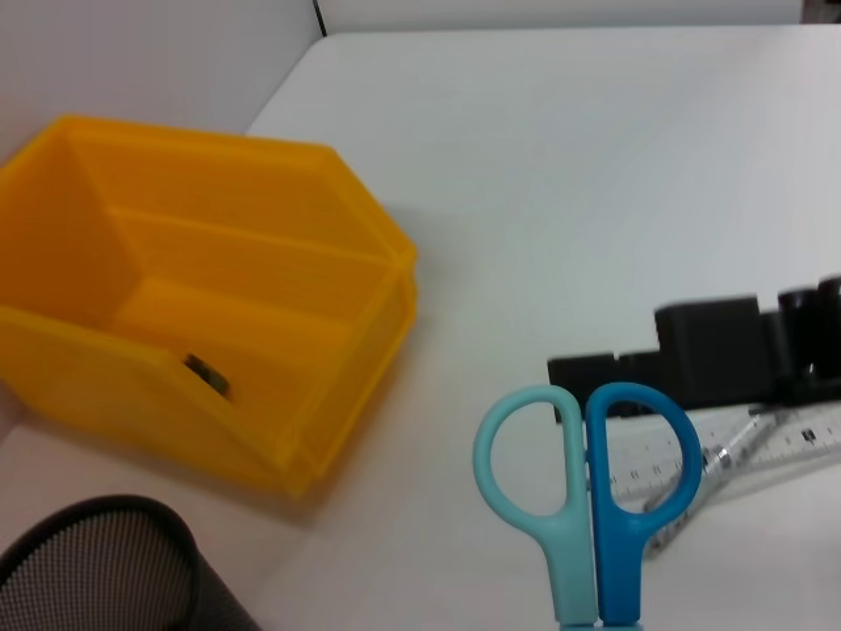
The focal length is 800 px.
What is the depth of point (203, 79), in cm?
58.6
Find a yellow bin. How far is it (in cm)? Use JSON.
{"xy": [159, 246], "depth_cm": 49.0}
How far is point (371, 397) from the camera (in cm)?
42.8
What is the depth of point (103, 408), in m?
0.392
